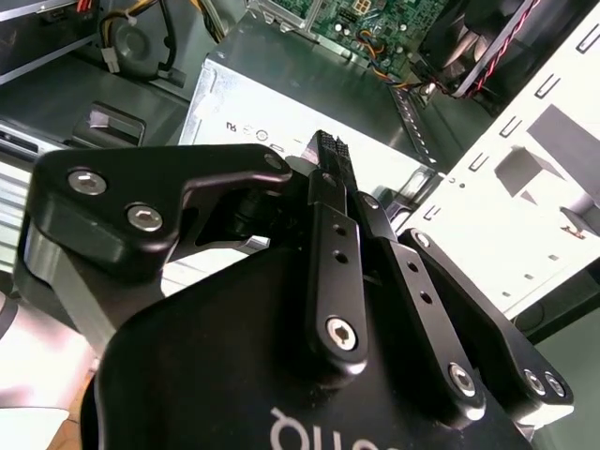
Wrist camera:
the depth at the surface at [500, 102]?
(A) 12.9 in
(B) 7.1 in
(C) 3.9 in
B

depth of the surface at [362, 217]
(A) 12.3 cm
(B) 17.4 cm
A

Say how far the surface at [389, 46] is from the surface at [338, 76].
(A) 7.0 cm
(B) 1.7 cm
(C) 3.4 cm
A

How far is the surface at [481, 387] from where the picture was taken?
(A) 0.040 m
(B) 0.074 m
B

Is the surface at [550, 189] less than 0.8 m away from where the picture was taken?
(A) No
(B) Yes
B

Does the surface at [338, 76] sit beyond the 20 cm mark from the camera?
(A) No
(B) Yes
B

